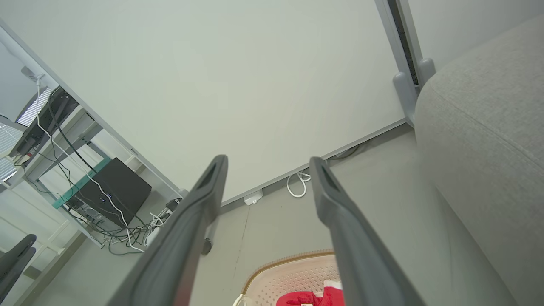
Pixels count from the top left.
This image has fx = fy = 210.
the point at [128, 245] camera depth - 143.4 centimeters.
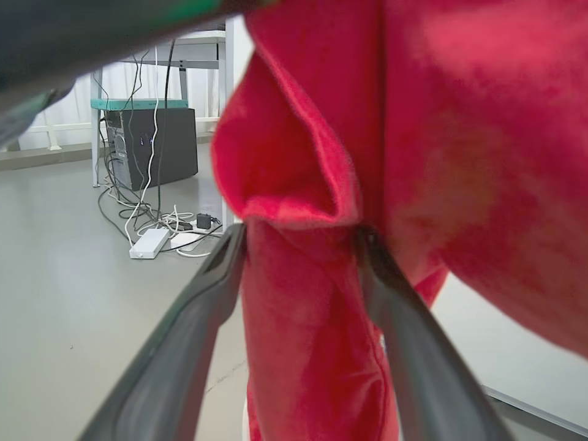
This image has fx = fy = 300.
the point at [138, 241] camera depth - 121.6 centimeters.
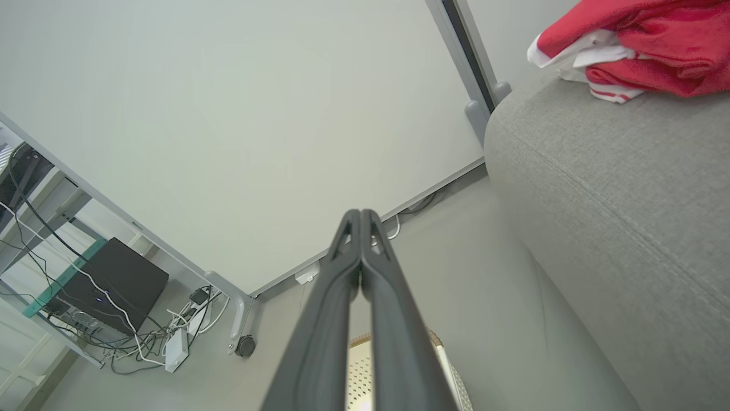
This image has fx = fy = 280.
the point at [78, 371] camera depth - 179.6 centimeters.
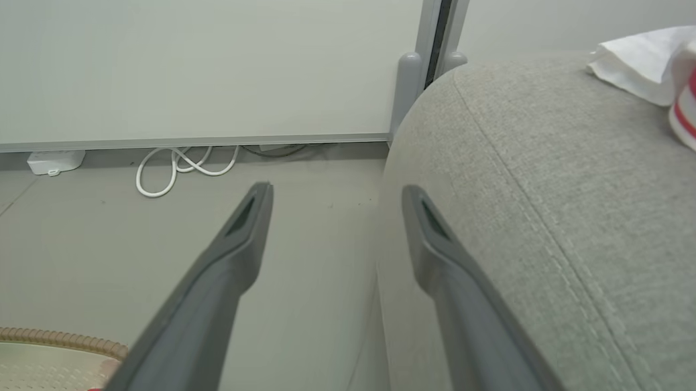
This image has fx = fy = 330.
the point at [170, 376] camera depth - 5.6 centimeters.
